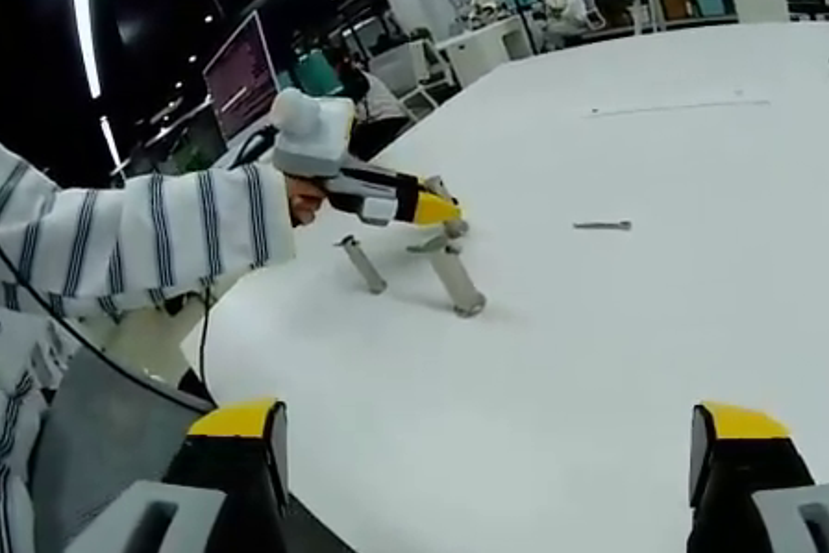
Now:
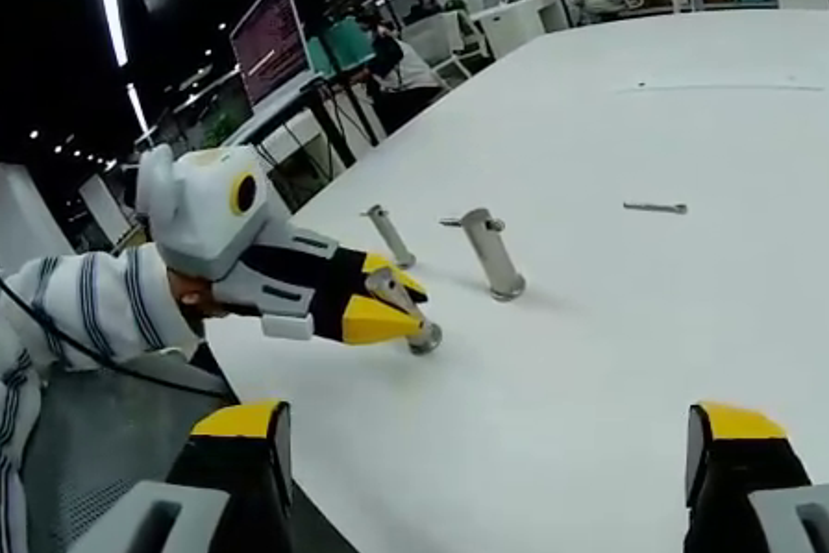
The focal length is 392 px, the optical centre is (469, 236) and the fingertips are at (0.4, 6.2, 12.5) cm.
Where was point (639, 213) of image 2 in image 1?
[590, 231]
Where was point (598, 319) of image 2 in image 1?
[552, 328]
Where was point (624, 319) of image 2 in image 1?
[575, 327]
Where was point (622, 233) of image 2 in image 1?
[577, 251]
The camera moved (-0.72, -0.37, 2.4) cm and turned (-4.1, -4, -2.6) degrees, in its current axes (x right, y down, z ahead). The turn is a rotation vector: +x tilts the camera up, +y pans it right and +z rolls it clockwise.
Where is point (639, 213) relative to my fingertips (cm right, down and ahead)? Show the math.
Same point in image 1: (590, 231)
Lens distortion: too large to triangulate
Depth ≈ 28.5 cm
Right of the camera ≈ 13.2 cm
Down from the camera ≈ -1.8 cm
Offset = (right, down, depth) - fingertips = (13.2, -1.8, 28.5) - (0.4, 6.2, 12.5) = (12.8, -8.0, 16.0) cm
Between the fingers? no
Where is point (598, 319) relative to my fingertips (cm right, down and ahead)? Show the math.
Same point in image 1: (552, 328)
Lens distortion: too large to triangulate
Depth ≈ 22.5 cm
Right of the camera ≈ 7.8 cm
Down from the camera ≈ 5.0 cm
Offset = (right, down, depth) - fingertips = (7.8, 5.0, 22.5) - (0.4, 6.2, 12.5) = (7.4, -1.2, 10.0) cm
Between the fingers? no
